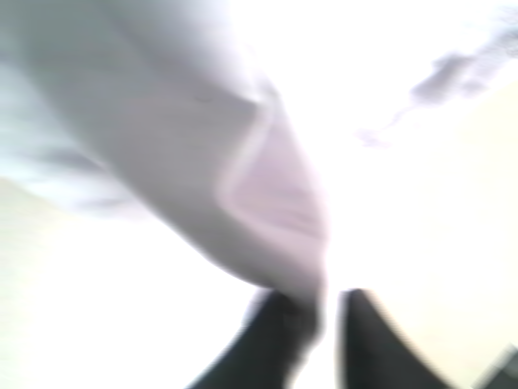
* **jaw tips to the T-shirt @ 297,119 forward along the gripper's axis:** 3.7 inches
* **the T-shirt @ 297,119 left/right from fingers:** Left by 0.3 inches
